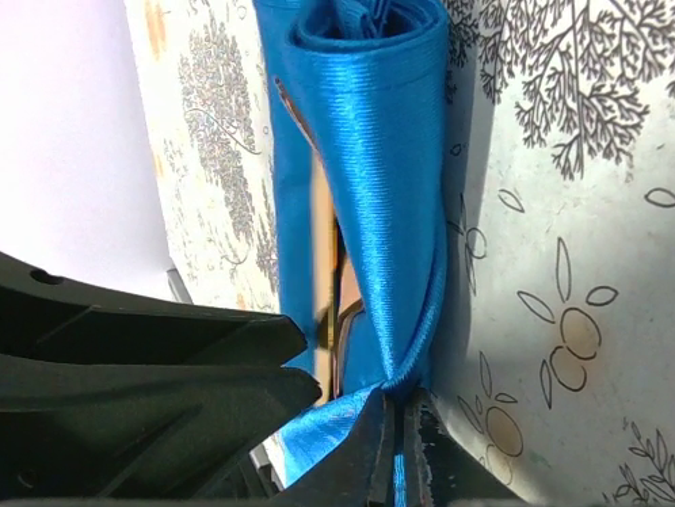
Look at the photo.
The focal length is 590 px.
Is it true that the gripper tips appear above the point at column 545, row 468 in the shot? Yes
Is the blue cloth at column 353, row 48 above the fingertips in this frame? Yes
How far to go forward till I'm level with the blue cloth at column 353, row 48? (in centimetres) About 2.0 centimetres
